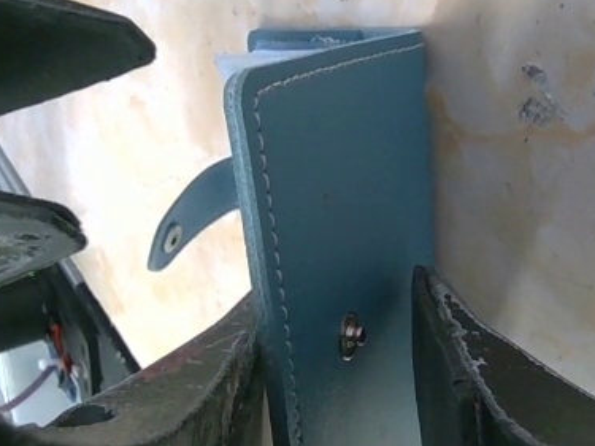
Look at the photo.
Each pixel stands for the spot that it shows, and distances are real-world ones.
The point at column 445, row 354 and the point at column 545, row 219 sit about 2.3 inches from each other.
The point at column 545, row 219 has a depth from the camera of 5.6 inches.
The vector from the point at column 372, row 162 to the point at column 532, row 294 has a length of 1.9 inches.
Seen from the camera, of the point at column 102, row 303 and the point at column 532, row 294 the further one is the point at column 102, row 303.
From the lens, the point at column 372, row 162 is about 5.4 inches away.
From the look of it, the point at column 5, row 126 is 24.5 inches from the camera.
